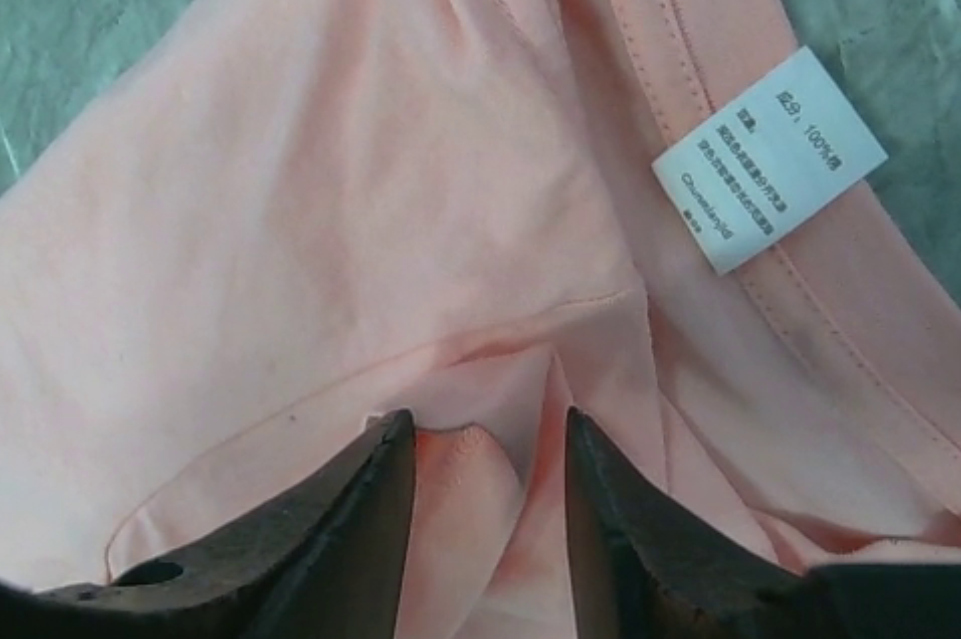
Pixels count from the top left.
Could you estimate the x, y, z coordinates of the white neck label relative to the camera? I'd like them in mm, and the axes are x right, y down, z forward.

(42, -28, 140)

